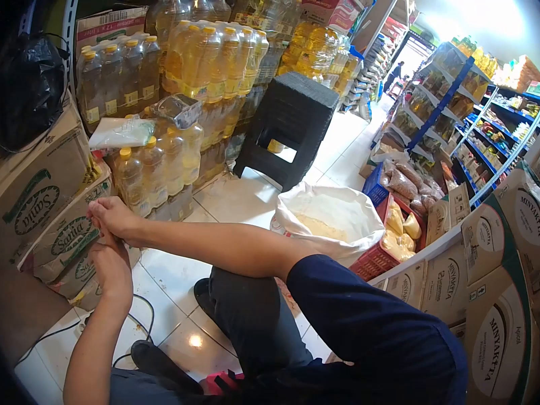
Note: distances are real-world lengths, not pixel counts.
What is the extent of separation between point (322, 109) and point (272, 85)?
22.0cm

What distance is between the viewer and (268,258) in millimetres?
294

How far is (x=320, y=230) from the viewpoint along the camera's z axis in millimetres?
874

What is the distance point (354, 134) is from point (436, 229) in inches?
57.00

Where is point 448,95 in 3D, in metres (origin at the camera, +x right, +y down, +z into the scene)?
(1.611, -0.982, 1.157)

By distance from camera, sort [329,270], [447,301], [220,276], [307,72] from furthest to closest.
[307,72] > [447,301] > [220,276] > [329,270]

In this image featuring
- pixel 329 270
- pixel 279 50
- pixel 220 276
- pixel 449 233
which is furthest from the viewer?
pixel 279 50

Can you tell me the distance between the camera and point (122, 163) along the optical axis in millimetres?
394

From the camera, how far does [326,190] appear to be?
0.697 m

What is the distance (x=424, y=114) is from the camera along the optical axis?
1398 millimetres

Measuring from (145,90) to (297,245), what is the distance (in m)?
0.606

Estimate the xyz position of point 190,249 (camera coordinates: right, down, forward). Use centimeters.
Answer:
(-12.4, 7.3, 29.9)

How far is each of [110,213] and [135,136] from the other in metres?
0.225

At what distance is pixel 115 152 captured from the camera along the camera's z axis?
0.397 meters

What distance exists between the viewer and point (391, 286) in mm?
697

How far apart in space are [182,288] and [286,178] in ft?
2.235

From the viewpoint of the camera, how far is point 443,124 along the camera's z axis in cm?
134.0

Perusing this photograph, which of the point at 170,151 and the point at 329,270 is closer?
the point at 329,270

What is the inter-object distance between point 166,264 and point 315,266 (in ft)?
2.293

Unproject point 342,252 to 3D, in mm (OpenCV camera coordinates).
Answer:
(184, 127, 496)

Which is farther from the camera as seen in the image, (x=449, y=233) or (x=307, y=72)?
(x=307, y=72)

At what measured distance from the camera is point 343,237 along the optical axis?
82.1cm

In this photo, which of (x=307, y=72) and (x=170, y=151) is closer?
(x=170, y=151)
